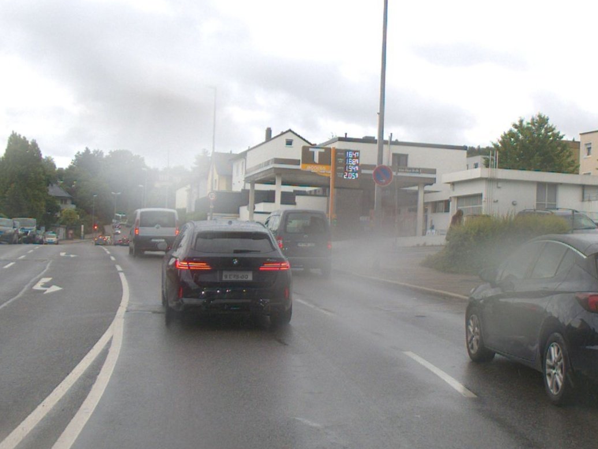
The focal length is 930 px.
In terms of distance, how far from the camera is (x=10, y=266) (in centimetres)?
2722

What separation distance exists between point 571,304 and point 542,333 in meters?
0.32

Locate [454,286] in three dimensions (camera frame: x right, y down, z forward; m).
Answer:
(3.54, 1.35, 21.09)

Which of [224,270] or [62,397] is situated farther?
[224,270]

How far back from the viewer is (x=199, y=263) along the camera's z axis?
12805mm

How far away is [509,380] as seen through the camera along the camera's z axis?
9.32m

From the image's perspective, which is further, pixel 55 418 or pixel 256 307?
pixel 256 307

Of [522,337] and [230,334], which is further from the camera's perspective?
[230,334]

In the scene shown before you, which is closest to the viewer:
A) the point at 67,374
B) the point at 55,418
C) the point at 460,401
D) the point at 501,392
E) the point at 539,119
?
the point at 55,418

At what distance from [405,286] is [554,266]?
44.6ft

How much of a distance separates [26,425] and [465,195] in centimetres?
4836

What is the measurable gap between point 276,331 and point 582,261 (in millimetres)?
5720

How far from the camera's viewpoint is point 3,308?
1508 centimetres

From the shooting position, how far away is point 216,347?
12.7m

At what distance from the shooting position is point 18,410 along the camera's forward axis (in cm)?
740

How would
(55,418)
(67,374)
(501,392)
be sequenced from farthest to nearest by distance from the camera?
1. (67,374)
2. (501,392)
3. (55,418)

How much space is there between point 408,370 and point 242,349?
7.09 ft

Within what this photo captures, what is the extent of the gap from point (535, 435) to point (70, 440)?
11.1ft

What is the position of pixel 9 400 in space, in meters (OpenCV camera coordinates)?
(-2.42, 1.40, 7.88)

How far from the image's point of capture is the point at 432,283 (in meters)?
22.0

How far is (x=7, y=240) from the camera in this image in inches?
2693

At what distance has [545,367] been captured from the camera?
8585mm

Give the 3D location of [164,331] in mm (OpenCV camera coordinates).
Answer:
(-1805, 1371, 12613)
